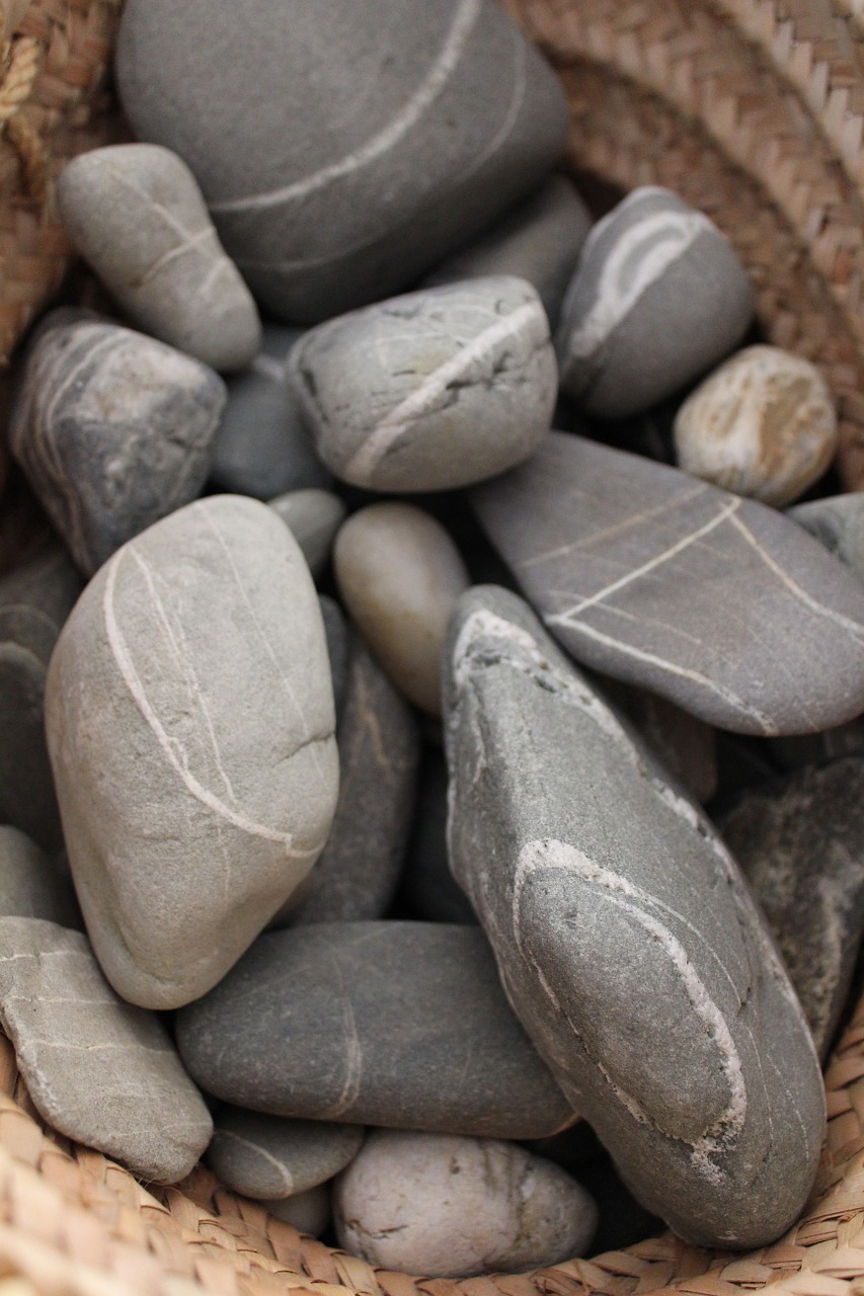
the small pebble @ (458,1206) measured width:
24 mm
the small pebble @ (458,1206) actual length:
47 mm
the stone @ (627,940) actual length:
116 mm
